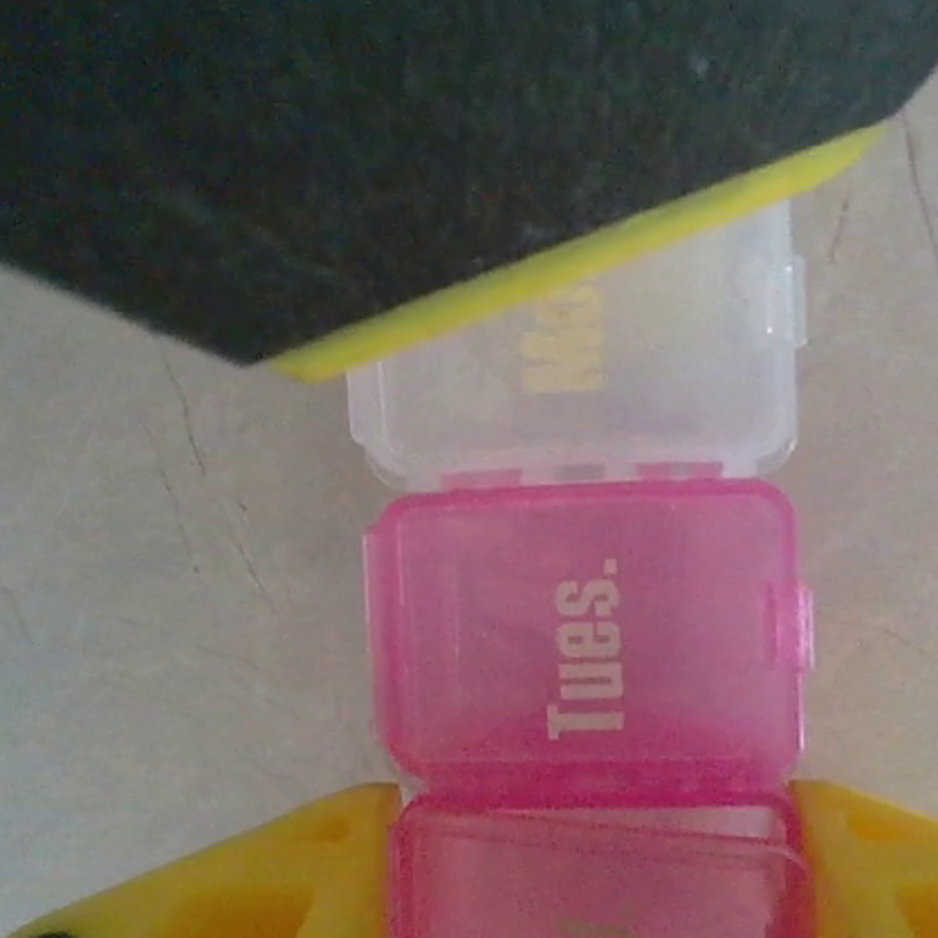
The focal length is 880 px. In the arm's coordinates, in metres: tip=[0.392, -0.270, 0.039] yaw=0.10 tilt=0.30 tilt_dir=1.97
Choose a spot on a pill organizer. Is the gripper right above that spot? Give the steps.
Pill organizer: pixel (584, 640)
Spot straight below the gripper: (600, 841)
Offset right in the image ≈ -0.002 m
Offset up in the image ≈ 0.022 m
Image right, in the arm's axes = (cos(yaw), sin(yaw)) = (cos(0.10), sin(0.10)) = (0.995, 0.100)
Image up, in the arm's axes = (-sin(yaw), cos(yaw)) = (-0.100, 0.995)
Move = offset right · image right + offset up · image up = -0.002 · (0.995, 0.100) + 0.022 · (-0.100, 0.995) = (-0.004, 0.022) m
Goal = tip + move = (0.392, -0.270) + (-0.004, 0.022) = (0.388, -0.248) m
Distance to move = √((-0.004)² + 0.022²) = 0.022 m
Lined up (within 0.02 m)? 0.022 ≥ 0.02, so no
